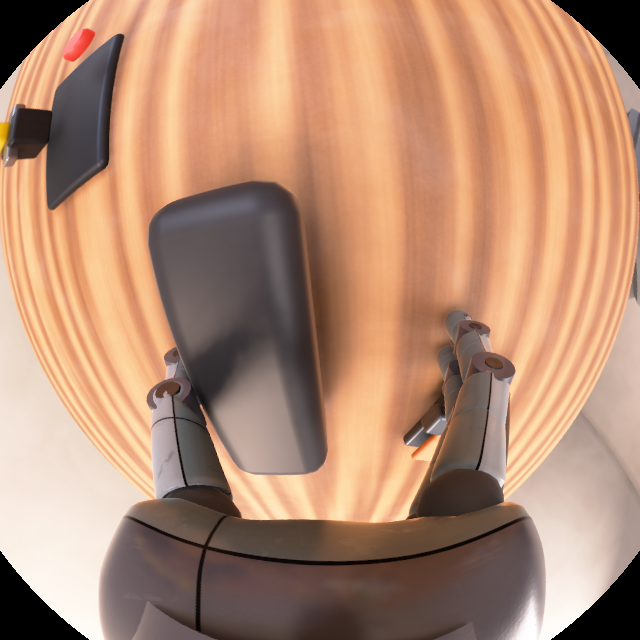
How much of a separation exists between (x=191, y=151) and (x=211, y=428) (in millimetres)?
197

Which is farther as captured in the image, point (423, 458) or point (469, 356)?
point (423, 458)

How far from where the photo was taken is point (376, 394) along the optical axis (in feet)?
0.484

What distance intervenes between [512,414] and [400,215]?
0.213m

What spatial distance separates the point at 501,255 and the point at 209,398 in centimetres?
16.3

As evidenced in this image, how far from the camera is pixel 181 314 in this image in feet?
0.216

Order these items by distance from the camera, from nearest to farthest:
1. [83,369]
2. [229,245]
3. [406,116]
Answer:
1. [229,245]
2. [406,116]
3. [83,369]

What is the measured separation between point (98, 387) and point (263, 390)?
0.234 m

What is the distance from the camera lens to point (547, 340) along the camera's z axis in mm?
129

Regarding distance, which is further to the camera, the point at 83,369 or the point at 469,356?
the point at 83,369

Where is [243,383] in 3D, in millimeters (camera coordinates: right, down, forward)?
(-26, 22, 77)

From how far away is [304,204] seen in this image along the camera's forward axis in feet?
0.330

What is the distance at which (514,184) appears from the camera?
87mm

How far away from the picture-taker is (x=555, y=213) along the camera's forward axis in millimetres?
89

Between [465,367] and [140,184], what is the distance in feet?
0.601

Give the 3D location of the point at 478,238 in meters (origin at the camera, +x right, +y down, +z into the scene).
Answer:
(0.085, -0.044, 0.103)

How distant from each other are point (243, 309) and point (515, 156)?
16.1cm

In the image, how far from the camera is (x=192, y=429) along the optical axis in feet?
0.199

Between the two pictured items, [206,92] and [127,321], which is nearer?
[206,92]

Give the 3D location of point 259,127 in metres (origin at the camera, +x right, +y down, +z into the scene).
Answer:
(-0.028, -0.091, 0.084)

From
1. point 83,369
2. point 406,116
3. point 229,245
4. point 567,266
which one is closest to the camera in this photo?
point 229,245

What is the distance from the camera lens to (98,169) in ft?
0.262

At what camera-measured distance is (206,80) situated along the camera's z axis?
0.068m
